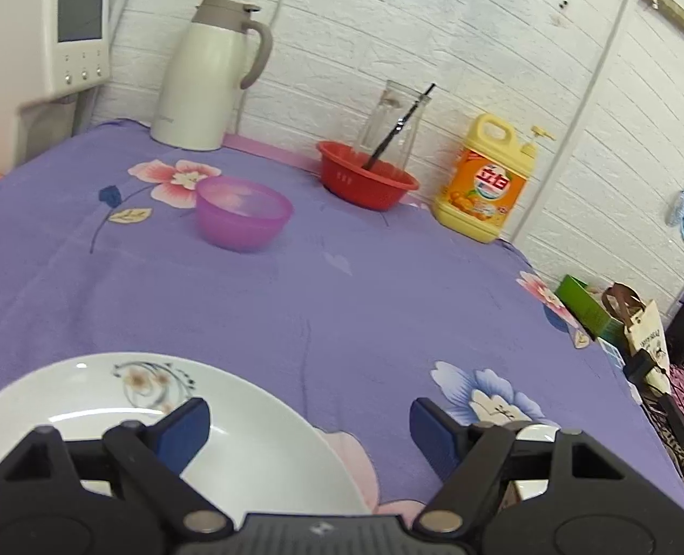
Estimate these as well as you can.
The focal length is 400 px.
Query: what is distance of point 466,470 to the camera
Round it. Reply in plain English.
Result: It's about 7 cm away.
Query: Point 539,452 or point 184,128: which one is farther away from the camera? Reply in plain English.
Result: Point 184,128 is the more distant one.
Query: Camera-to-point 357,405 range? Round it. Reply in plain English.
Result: 26 cm.
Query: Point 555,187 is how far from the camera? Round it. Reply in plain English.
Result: It's about 83 cm away.
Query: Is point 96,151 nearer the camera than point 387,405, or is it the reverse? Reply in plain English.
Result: Point 387,405 is in front.
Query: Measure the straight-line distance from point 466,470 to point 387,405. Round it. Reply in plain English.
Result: Roughly 20 cm.
